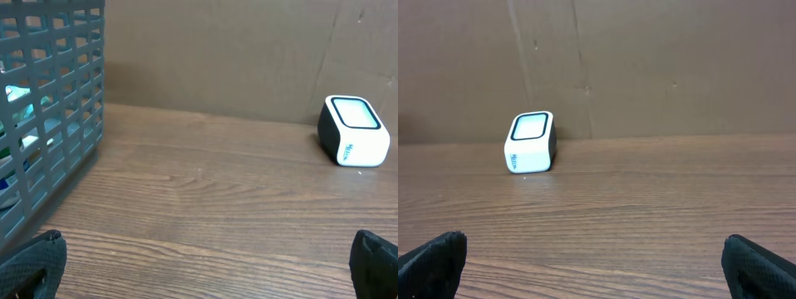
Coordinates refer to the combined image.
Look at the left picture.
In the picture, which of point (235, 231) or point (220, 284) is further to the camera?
point (235, 231)

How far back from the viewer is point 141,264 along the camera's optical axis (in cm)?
27.4

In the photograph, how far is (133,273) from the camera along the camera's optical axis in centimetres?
26.5

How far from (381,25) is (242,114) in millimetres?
310

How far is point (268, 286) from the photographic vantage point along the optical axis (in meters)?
0.261

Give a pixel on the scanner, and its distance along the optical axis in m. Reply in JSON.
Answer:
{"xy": [353, 132], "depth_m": 0.440}

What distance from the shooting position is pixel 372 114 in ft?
1.553

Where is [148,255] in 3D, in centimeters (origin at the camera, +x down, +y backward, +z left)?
(11.1, -28.3, 5.4)

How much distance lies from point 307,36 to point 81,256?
20.83 inches

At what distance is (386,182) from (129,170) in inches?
16.16

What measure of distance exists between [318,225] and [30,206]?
32.7 centimetres

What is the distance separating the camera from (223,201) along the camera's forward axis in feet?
1.198

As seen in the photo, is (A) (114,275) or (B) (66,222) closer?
(A) (114,275)

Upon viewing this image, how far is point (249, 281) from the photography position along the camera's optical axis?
0.265m

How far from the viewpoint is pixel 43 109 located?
25.7 centimetres

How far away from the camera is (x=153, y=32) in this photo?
21.98 inches

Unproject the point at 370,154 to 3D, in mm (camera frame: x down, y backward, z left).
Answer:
(8, -448, -291)

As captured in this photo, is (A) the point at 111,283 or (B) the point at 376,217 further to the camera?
(B) the point at 376,217

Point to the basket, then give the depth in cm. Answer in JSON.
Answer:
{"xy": [21, 125], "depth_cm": 22.8}
